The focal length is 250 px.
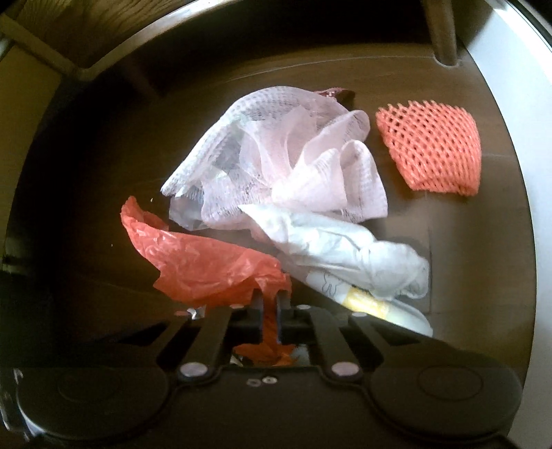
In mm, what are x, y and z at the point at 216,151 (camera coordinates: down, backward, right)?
(-60, -171, -38)

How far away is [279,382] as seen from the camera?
2.08 inches

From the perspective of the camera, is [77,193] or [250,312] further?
[77,193]

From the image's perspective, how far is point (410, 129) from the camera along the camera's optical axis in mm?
168

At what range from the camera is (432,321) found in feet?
0.54

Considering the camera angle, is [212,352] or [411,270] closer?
[212,352]

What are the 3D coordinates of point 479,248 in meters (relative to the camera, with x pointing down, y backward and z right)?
(0.010, -0.159, 0.176)

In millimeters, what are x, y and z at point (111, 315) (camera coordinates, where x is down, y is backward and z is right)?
(106, -282, -212)

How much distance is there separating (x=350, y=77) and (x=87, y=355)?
302mm

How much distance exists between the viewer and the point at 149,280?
0.880ft

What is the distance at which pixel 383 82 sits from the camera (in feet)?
0.70

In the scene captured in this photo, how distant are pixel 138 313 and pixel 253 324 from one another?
238 millimetres

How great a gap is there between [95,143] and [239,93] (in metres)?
0.29

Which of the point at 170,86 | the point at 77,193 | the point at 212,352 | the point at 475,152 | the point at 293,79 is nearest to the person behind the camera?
the point at 212,352

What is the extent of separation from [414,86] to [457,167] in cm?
11.3

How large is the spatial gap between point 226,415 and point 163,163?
0.983ft

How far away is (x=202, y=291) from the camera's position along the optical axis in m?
0.15

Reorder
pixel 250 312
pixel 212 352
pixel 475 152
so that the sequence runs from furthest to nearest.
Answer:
pixel 475 152 → pixel 250 312 → pixel 212 352

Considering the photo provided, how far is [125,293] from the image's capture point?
27.9cm

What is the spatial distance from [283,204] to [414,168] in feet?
0.35

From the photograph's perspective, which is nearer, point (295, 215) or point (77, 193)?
point (295, 215)

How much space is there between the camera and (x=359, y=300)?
169mm

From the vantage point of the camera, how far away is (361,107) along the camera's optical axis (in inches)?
8.49
